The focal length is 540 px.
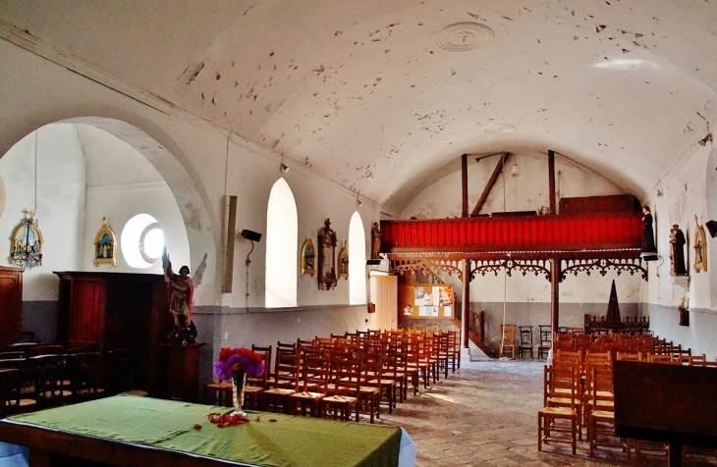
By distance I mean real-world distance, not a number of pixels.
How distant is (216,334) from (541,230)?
9.70 metres

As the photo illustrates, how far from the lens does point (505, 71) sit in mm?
10625

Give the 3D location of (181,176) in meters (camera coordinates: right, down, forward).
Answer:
(-2.81, -0.91, 8.61)

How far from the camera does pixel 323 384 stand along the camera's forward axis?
8.01 metres

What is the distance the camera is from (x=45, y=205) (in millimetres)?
11492

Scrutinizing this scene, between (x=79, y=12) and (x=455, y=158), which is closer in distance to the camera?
(x=79, y=12)

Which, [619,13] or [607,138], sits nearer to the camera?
[619,13]

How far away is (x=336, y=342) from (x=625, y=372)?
683 cm

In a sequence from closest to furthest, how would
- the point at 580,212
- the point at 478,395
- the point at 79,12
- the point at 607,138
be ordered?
1. the point at 79,12
2. the point at 478,395
3. the point at 607,138
4. the point at 580,212

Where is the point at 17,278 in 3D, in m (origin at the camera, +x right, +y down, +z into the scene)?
(-6.31, 0.83, 10.05)

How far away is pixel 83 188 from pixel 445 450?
1001 cm

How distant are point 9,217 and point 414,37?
8.42m

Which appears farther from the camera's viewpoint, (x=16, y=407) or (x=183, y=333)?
(x=183, y=333)

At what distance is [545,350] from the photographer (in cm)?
1844

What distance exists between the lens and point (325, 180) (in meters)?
13.3

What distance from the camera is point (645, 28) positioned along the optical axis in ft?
23.9

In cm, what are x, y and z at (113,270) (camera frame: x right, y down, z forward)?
(-544, 82, 1207)

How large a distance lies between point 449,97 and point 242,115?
504 centimetres

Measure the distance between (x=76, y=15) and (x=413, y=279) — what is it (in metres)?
15.3

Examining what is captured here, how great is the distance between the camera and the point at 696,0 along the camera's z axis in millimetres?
6062

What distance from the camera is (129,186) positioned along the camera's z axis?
1206cm

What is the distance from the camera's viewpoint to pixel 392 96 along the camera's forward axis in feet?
37.3

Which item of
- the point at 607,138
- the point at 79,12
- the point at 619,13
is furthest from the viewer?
the point at 607,138
